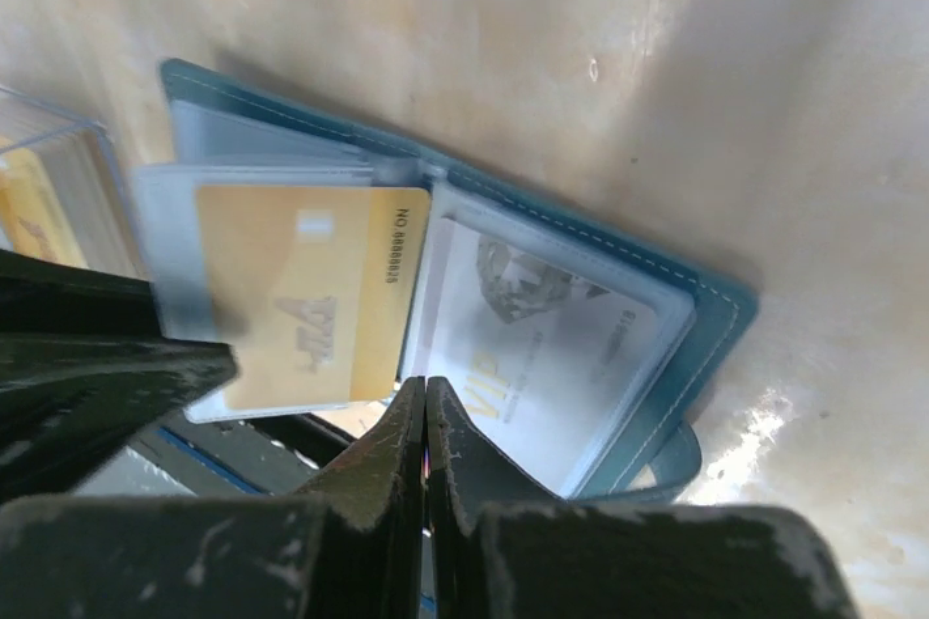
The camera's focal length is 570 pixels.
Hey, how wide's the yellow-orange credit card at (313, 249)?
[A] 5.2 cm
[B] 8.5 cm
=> [A] 5.2 cm
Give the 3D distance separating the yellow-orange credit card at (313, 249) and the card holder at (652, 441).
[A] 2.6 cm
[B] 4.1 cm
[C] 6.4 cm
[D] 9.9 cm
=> [D] 9.9 cm
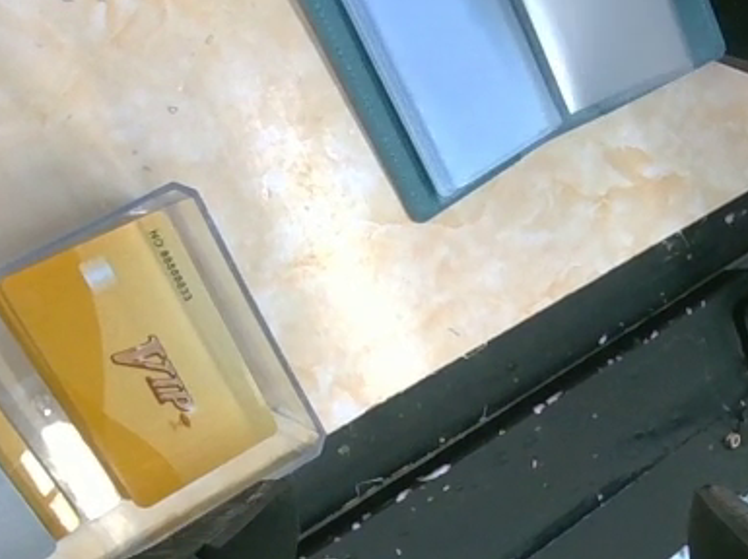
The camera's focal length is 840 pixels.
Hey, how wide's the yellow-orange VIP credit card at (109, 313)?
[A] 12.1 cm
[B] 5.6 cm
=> [B] 5.6 cm
